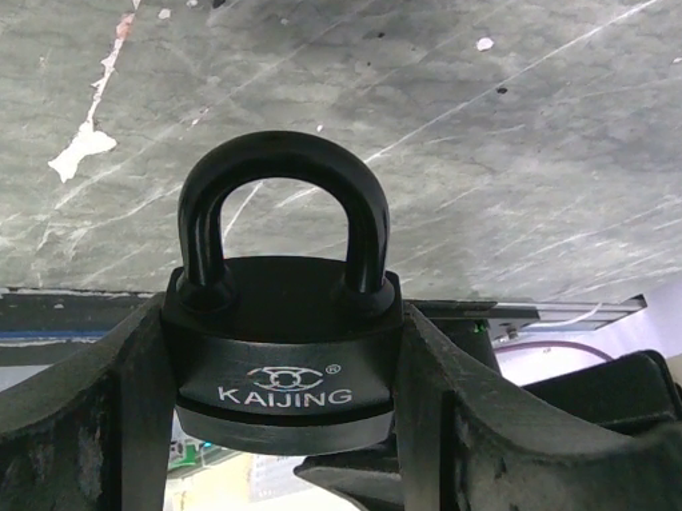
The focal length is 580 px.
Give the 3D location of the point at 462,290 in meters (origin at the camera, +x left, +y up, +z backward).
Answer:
(-0.098, -0.028, -0.472)

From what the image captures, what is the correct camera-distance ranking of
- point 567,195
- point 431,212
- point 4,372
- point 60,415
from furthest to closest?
point 4,372 > point 567,195 > point 431,212 > point 60,415

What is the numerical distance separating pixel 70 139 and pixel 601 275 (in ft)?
1.55

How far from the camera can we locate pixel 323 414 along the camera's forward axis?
0.14 meters

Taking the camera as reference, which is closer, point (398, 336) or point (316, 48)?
point (398, 336)

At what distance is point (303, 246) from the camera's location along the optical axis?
0.33 meters

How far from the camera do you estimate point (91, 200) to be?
238 mm

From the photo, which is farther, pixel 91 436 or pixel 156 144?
pixel 156 144

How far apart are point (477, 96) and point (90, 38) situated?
14.8 centimetres

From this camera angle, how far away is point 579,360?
760 millimetres

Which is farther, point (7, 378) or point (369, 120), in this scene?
point (7, 378)

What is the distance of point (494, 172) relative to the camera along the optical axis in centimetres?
29.9

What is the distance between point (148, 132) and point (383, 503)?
15.8 cm

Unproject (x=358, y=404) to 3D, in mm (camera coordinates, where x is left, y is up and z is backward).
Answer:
(-4, -35, -138)

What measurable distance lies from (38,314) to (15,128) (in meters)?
0.17

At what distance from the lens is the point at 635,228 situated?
434 millimetres

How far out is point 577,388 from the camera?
0.671 ft

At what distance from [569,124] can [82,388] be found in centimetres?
25.3

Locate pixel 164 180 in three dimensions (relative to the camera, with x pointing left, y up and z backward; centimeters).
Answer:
(7.4, 3.1, -23.7)

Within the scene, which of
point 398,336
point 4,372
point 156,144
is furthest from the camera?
point 4,372

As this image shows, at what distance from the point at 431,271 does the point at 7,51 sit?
1.017 feet

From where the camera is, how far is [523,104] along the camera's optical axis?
0.818ft

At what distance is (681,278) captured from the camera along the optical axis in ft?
2.01
